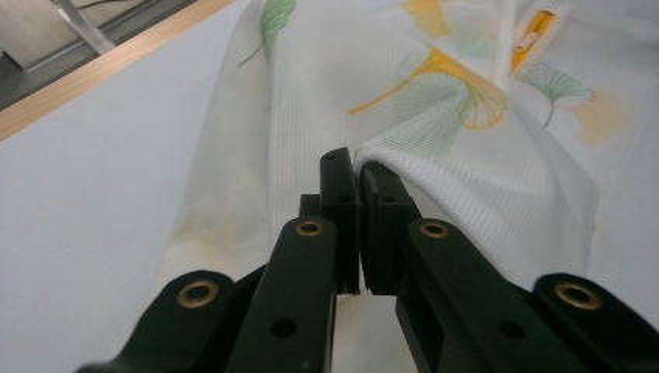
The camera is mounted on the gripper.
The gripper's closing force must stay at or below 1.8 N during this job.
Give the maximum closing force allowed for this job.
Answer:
1.8 N
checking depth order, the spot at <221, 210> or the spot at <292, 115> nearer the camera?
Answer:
the spot at <292, 115>
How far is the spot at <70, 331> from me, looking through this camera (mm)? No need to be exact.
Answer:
roughly 175 mm
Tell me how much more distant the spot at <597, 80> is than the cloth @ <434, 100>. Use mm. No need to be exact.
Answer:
roughly 64 mm
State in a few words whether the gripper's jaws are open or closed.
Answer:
Closed, or nearly so
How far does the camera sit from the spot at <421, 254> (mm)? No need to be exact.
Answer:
roughly 69 mm
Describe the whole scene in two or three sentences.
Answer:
A black two-jaw gripper reaches over a white surface and pinches a piece of thin white fabric printed with green and yellow-orange leaf shapes. The surface has a light wood-coloured edge, and part of the floor can be seen beyond it at the top left.
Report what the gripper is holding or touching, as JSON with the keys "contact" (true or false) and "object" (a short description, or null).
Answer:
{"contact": true, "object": "white fabric with a leaf print"}
